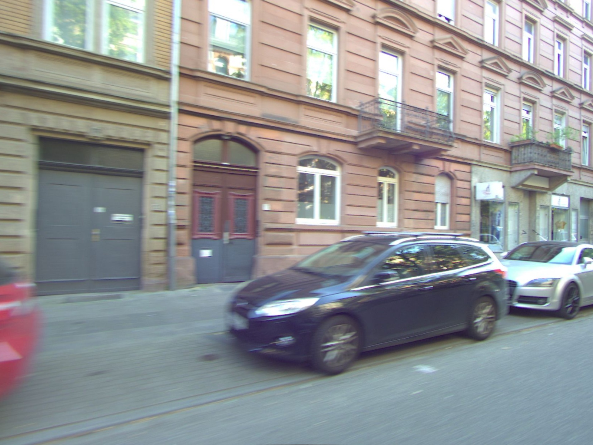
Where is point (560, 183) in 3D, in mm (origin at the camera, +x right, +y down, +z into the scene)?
(12837, -1820, 17472)

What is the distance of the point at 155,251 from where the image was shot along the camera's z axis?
814cm

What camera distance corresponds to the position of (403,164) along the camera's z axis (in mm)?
12162

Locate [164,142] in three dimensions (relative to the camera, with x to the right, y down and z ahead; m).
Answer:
(-2.98, -1.73, 8.34)

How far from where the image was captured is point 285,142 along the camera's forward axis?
9.94 meters

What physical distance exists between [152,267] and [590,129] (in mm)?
22606

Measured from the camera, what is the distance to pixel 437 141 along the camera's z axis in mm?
11453

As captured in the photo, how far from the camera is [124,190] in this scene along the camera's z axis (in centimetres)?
813

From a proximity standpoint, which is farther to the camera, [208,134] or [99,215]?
[208,134]

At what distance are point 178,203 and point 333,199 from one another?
462cm

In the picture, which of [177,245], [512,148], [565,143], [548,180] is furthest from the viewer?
[565,143]

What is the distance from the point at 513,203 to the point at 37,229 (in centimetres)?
1665

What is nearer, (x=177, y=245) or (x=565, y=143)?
(x=177, y=245)

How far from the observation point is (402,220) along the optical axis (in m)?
12.2

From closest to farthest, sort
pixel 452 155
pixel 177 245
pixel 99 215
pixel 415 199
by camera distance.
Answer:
pixel 99 215
pixel 177 245
pixel 415 199
pixel 452 155

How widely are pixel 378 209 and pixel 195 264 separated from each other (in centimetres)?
624

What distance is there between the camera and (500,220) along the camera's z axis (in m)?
15.0

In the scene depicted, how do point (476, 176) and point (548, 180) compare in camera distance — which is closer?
point (476, 176)

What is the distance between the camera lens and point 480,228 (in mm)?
15768

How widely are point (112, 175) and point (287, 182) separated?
13.8 feet

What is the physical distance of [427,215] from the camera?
41.9 feet

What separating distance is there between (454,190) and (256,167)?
7.93 metres

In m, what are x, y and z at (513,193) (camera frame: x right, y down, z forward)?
(9.28, -1.21, 15.41)
